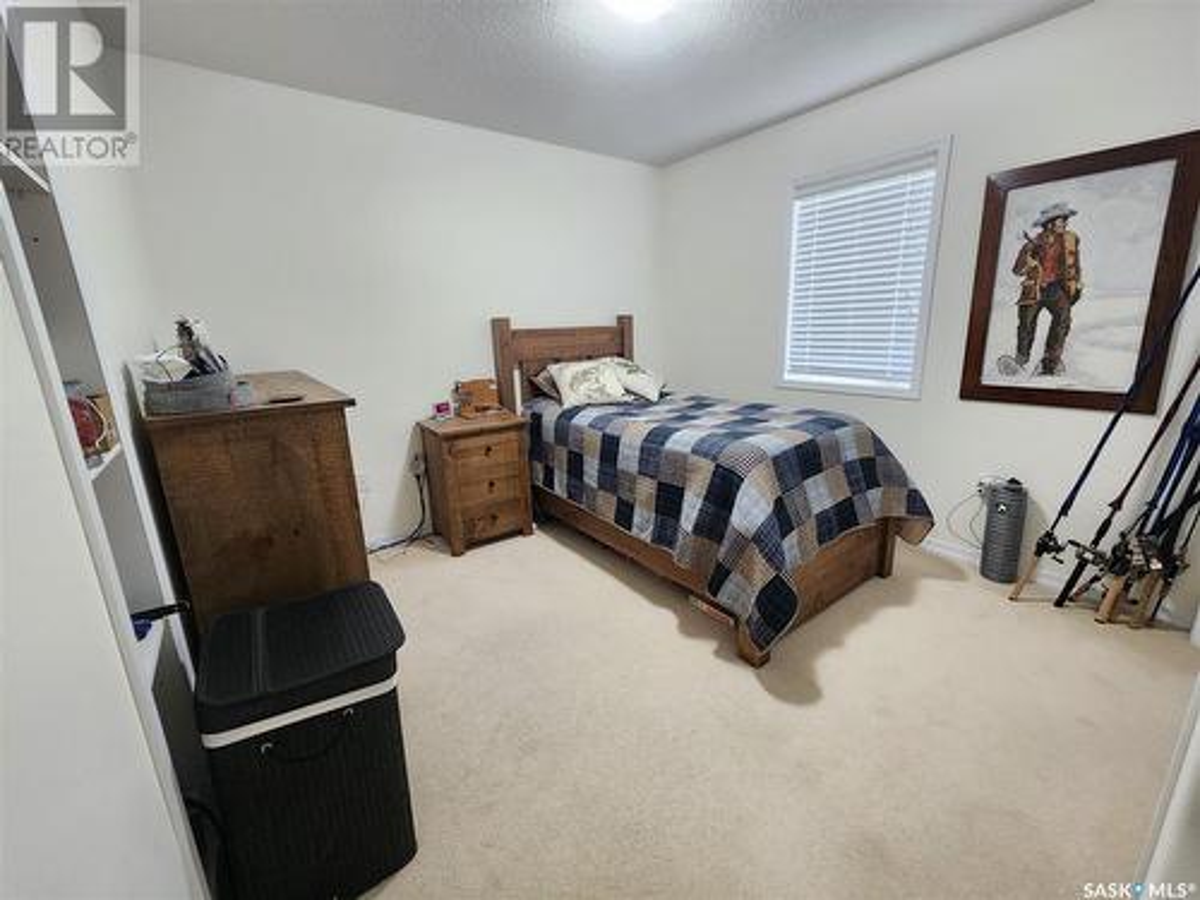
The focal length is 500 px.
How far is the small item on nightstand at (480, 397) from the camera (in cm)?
306.8
